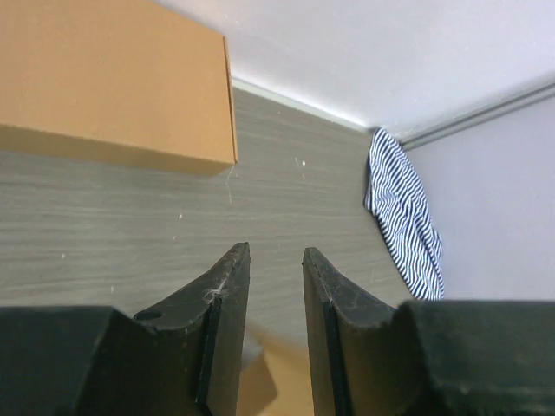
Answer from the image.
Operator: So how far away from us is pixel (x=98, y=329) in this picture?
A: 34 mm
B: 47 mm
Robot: A
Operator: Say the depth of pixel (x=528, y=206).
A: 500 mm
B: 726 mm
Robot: B
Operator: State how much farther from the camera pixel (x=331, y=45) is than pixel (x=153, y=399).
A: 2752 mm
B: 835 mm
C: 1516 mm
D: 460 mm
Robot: D
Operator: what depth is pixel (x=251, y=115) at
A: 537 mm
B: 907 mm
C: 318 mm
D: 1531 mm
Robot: A
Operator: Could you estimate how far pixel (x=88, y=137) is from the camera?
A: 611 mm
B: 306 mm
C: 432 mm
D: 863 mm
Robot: B
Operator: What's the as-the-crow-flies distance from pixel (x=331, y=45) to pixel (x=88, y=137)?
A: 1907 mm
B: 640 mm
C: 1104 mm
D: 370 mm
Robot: D
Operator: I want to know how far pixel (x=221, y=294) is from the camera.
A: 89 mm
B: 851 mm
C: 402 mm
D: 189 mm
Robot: A
